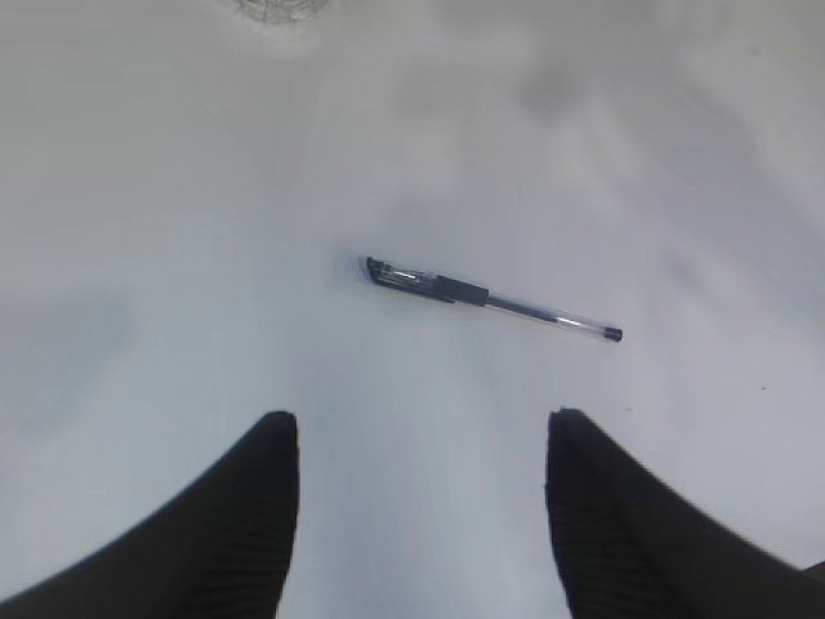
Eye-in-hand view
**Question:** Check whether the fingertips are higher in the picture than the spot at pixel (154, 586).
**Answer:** yes

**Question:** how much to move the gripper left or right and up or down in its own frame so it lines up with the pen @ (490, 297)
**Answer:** right 1.5 in, down 2.2 in

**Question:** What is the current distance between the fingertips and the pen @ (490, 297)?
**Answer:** around 9.1 in

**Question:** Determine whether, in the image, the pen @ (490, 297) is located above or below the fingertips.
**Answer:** above

